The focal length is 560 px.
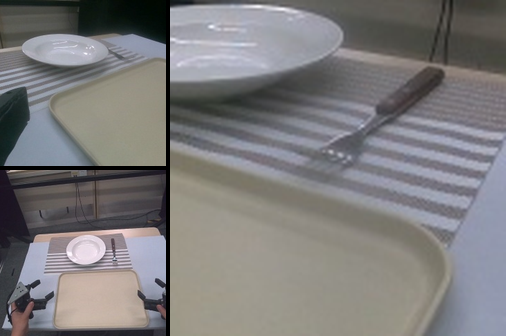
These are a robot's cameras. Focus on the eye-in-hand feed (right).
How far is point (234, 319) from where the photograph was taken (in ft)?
0.642

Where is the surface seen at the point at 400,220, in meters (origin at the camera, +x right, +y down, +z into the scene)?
(0.026, 0.023, 0.242)

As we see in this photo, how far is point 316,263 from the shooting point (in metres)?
0.227

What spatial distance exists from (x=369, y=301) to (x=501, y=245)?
0.078 meters

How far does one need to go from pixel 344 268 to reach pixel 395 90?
22.7 centimetres

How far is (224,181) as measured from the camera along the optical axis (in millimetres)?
276

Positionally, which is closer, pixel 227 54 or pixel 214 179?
pixel 214 179

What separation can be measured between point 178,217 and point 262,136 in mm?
104

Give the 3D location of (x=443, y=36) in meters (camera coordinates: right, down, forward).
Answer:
(0.282, -0.355, 1.549)

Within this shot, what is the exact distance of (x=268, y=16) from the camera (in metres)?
0.488

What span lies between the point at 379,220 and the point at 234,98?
0.184 meters

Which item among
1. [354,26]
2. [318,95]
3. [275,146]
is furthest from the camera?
[354,26]

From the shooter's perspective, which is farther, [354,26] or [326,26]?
[354,26]

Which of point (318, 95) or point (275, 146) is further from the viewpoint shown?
point (318, 95)

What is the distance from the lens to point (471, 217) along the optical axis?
27.1 centimetres

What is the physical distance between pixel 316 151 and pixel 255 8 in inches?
8.96

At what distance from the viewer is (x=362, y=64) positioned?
1.553ft

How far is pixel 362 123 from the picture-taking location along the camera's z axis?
36.5 centimetres

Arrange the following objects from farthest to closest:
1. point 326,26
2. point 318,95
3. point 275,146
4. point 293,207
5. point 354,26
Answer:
point 354,26 > point 326,26 > point 318,95 > point 275,146 > point 293,207

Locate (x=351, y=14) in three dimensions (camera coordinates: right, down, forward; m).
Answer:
(0.035, -0.437, 1.599)

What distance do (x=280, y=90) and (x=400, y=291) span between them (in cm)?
23.9

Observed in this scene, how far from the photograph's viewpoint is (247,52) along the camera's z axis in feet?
1.534

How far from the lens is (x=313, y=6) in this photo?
1.634 m
